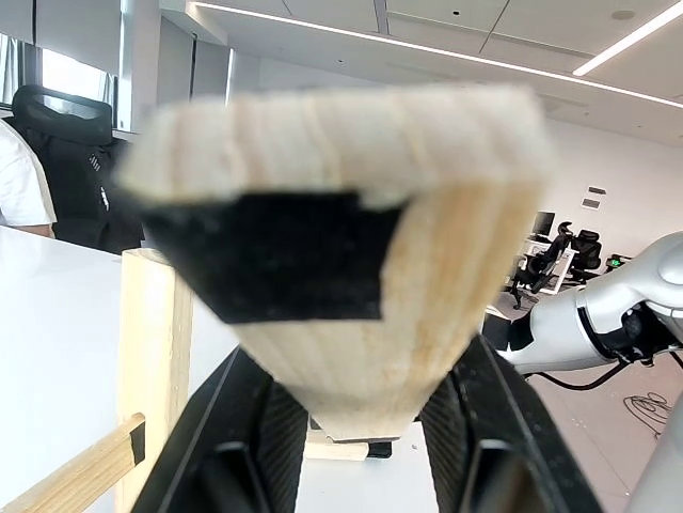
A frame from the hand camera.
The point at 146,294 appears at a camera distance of 180 millimetres.
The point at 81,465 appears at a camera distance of 158 millimetres.
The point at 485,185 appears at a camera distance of 31 millimetres.
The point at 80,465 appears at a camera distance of 157 millimetres.
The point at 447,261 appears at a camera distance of 36 millimetres.
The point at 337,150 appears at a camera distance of 31 millimetres.
